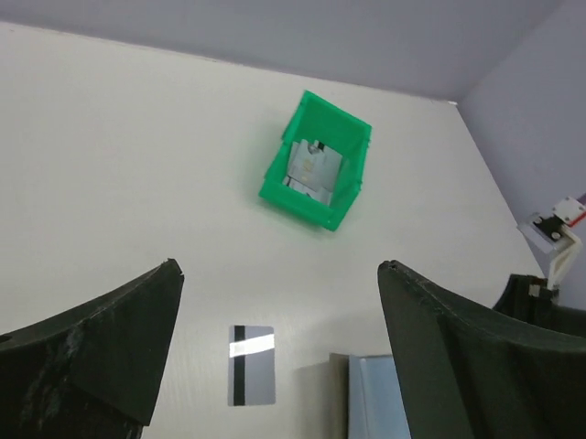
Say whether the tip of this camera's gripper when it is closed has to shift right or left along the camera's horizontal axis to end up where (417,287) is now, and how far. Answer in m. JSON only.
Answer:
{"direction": "right", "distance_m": 0.044}

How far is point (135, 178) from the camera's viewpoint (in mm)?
451

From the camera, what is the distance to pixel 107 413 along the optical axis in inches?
3.61

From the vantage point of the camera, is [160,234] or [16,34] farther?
[16,34]

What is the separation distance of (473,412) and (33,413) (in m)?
0.09

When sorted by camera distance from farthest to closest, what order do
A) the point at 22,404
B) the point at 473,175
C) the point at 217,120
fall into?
the point at 473,175, the point at 217,120, the point at 22,404

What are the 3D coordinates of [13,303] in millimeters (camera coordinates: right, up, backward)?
(-273, -77, -343)

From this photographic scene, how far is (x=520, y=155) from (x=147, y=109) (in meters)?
0.74

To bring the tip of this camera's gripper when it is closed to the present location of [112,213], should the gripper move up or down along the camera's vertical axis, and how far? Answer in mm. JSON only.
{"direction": "up", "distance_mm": 31}

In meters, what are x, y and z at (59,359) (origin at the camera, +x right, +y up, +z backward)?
(-0.049, -0.028, -0.073)

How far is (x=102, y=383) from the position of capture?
0.292ft

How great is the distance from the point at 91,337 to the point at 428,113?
843 millimetres

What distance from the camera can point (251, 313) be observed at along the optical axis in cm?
43.1

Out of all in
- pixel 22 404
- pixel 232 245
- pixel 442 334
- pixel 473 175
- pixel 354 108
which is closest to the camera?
pixel 22 404

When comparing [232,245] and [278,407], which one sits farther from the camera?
[232,245]

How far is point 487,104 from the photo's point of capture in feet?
2.73

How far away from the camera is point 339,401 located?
42.3 cm

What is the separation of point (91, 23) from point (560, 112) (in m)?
0.84

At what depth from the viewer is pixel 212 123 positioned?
542 millimetres

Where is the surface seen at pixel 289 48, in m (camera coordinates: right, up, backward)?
(-0.010, 0.316, -0.640)

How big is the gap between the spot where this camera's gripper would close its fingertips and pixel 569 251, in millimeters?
279

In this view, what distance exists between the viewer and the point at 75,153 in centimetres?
43.6

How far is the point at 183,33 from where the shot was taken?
57.1 cm

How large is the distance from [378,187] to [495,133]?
0.40 metres

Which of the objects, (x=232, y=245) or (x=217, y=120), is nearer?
(x=232, y=245)

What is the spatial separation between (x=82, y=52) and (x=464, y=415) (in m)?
0.62

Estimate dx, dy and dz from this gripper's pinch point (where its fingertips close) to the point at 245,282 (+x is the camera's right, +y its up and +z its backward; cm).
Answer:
(-5.5, -5.4, -29.7)
